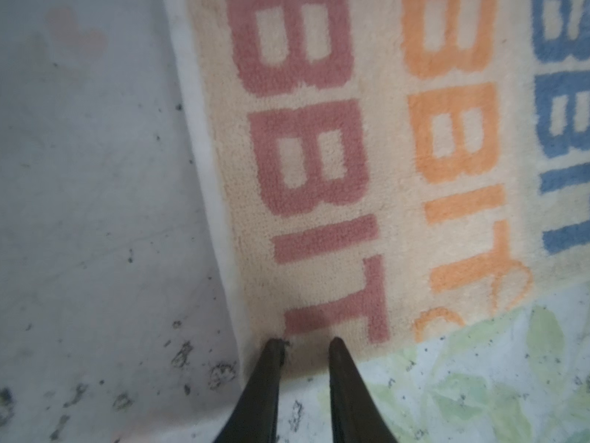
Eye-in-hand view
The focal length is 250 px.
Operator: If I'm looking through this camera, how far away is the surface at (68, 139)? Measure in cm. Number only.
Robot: 8.1
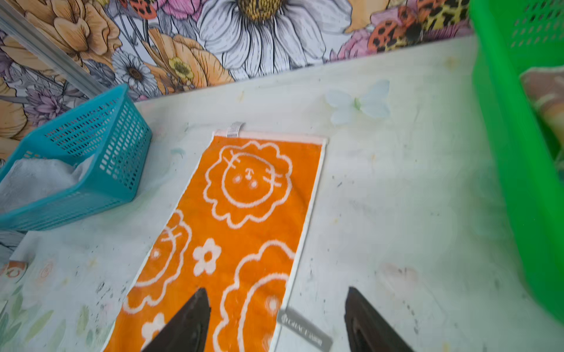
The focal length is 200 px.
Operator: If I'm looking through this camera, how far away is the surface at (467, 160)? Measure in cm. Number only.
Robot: 23.6
